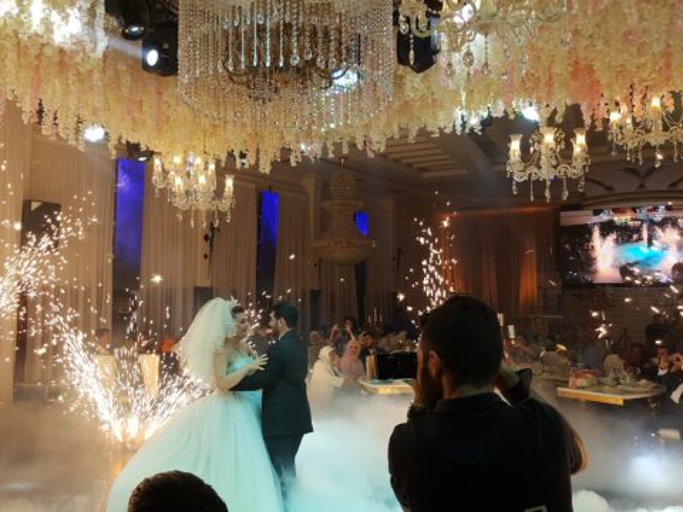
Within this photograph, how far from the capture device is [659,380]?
7.09m

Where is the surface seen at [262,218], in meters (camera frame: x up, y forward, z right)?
(0.76, 13.23, -1.61)

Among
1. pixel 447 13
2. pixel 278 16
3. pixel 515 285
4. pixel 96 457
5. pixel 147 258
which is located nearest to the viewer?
pixel 447 13

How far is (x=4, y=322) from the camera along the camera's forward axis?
27.8ft

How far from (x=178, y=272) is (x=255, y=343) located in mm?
1819

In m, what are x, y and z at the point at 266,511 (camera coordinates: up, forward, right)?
(-1.48, 3.76, -0.43)

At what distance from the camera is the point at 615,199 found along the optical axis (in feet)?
41.3

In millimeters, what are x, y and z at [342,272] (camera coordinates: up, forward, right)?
(-390, 15604, 9)

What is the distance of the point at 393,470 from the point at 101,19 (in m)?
4.02

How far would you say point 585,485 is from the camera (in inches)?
213

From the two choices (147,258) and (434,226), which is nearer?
(147,258)

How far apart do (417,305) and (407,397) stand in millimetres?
8043

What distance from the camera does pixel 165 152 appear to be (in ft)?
23.3

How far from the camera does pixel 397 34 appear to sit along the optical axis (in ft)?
17.1

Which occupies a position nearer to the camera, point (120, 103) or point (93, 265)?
point (120, 103)

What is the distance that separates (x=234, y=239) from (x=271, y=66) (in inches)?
320

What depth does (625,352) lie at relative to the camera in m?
11.9

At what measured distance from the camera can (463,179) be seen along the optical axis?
14.3 metres

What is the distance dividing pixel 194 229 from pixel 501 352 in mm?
10600

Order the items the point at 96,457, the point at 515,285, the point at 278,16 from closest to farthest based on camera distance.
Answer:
the point at 278,16 → the point at 96,457 → the point at 515,285

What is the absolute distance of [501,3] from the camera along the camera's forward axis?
3.93 m

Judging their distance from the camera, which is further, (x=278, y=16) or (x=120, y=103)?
(x=120, y=103)

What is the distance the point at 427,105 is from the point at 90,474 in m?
4.46
